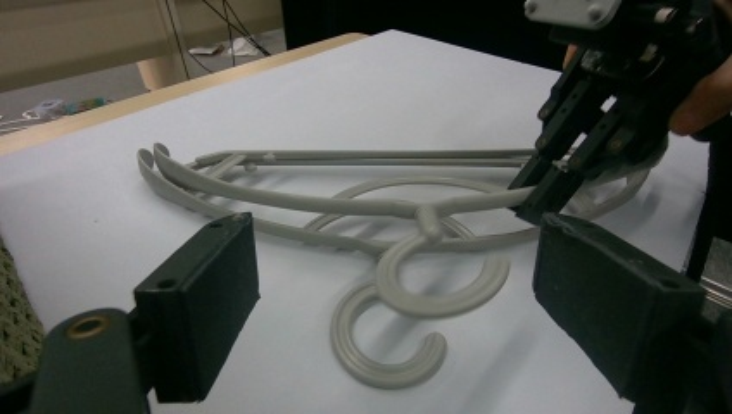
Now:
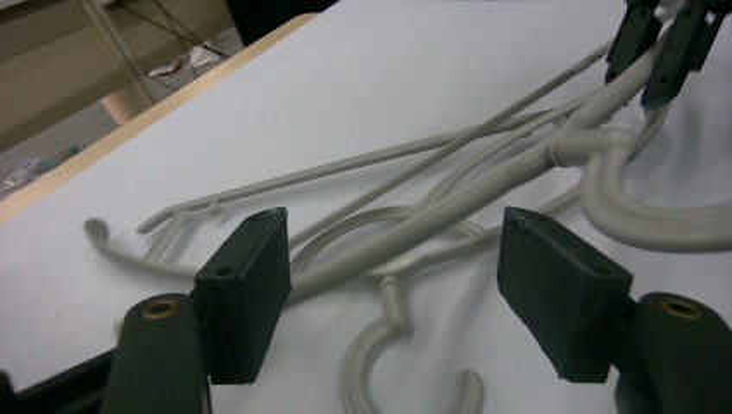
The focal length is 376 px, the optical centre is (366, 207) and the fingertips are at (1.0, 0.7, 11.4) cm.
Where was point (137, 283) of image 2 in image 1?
[171, 211]
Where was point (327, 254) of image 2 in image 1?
[337, 226]
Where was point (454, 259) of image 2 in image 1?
[446, 253]
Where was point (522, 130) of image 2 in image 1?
[515, 160]
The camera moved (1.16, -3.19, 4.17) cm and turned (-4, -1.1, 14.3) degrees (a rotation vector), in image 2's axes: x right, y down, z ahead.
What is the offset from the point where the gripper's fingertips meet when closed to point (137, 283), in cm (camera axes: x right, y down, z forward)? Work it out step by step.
Same point in image 1: (171, 211)
Lens distortion: small
Without the rotation = (171, 211) rotated by (4, 1.1, -14.3) degrees = (184, 232)
Disparity in y = 232 - 283 = -51 px
Pixels from centre = 232 - 207 = 25 px
Depth = (focal length × move down - pixels from centre × move ahead) / disparity = (376 × (-3.19) - 25 × 4.17) / (-51) = (-1199.44 - 104.25) / (-51) = -1303.69 / (-51) = 25.6 cm
Right of the camera ≈ -15.8 cm
Down from the camera ≈ 5.3 cm
From the fingertips = (right, down, depth) - fingertips = (-15.8, 5.3, 25.6) - (1.0, 0.7, 11.4) = (-16.8, 4.6, 14.2) cm
If I closed now, would that point be between the fingertips? no
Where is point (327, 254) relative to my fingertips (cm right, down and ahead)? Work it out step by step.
Same point in image 1: (337, 226)
Lens distortion: small
Without the rotation = (337, 226) rotated by (4, 1.1, -14.3) degrees = (347, 206)
Disparity in y = 206 - 254 = -48 px
Pixels from centre = 206 - 207 = -1 px
Depth = (focal length × move down - pixels from centre × move ahead) / disparity = (376 × (-3.19) - (-1) × 4.17) / (-48) = (-1199.44 - (-4.17)) / (-48) = -1195.27 / (-48) = 24.9 cm
Right of the camera = (x - centre x) × depth / focal length = (327 - 366) × 24.9 / 376 = -2.6 cm
Down from the camera = (y - centre y) × depth / focal length = (254 - 207) × 24.9 / 376 = 3.1 cm
From the fingertips = (right, down, depth) - fingertips = (-2.6, 3.1, 24.9) - (1.0, 0.7, 11.4) = (-3.6, 2.4, 13.5) cm
If I closed now, would that point be between the fingertips? no
